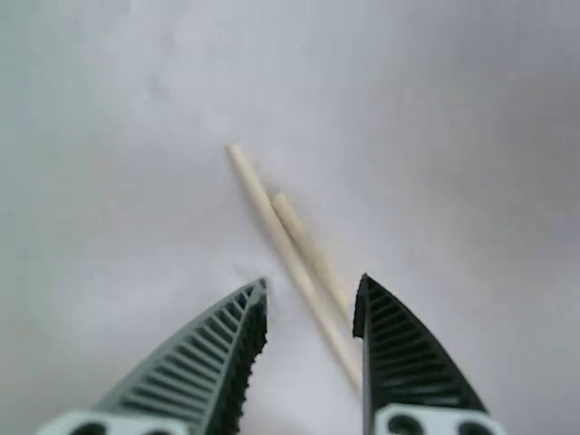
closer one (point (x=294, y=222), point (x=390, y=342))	Point (x=390, y=342)
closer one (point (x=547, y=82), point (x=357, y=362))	Point (x=547, y=82)
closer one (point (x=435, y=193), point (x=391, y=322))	Point (x=391, y=322)
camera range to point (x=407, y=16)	11.8 cm
